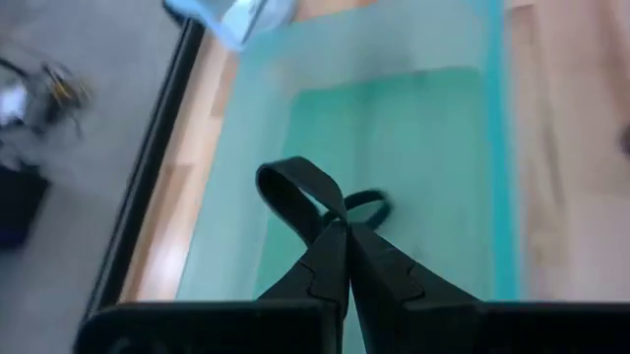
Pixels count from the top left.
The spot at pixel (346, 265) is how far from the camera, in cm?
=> 8.2cm
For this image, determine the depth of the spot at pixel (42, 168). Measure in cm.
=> 224.8cm
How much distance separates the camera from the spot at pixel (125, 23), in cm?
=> 253.9cm
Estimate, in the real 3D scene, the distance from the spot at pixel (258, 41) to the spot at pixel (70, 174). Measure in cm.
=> 231.7cm
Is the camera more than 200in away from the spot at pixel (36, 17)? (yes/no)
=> no
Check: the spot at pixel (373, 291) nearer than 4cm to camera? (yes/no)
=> no
